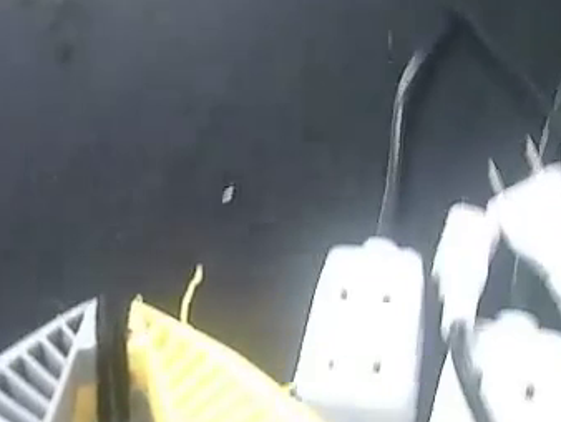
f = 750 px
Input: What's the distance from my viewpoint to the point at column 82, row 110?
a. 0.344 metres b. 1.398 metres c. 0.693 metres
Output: a.
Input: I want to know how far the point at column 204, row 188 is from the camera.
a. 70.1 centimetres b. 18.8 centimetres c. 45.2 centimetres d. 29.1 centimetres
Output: d.
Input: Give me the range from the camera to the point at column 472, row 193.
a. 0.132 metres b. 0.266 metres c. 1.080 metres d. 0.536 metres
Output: b.
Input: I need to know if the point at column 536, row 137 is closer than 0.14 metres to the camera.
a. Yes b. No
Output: b.
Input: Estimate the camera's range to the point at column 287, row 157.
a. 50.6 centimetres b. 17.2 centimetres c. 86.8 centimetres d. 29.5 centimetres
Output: d.
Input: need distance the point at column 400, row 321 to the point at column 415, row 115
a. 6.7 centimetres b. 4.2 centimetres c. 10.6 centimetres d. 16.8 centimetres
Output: c.
